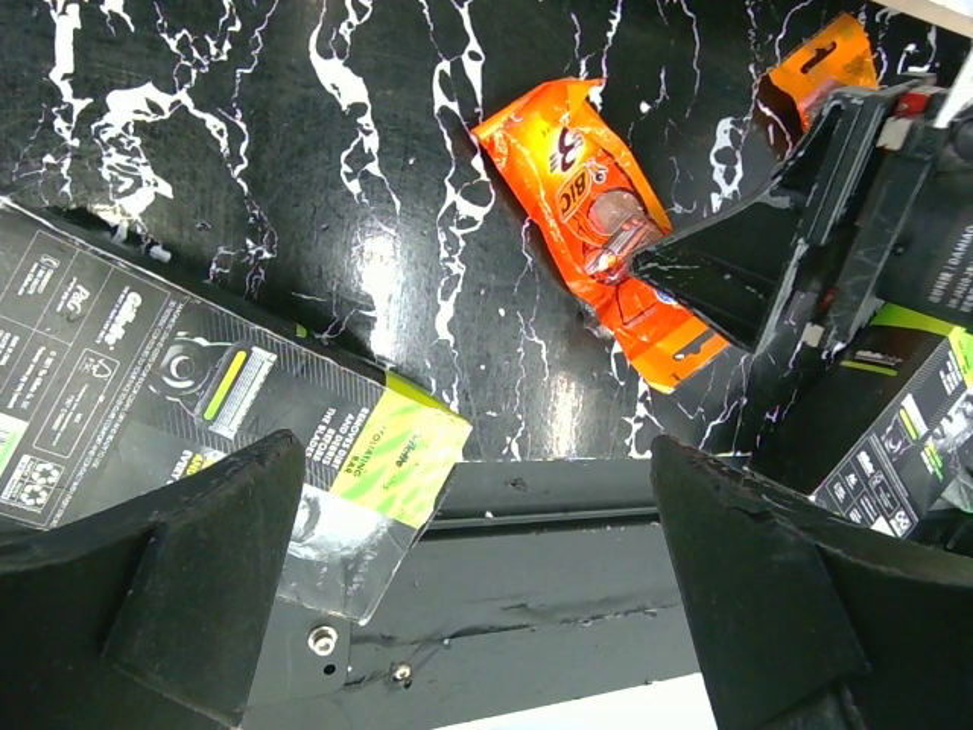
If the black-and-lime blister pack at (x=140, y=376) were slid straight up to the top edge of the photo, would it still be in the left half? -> Yes.
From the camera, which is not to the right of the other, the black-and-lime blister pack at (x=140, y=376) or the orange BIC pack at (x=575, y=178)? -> The black-and-lime blister pack.
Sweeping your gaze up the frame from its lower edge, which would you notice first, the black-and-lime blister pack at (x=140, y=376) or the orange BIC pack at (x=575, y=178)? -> The black-and-lime blister pack.
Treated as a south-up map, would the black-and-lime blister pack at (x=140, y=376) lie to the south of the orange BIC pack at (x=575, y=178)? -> No.
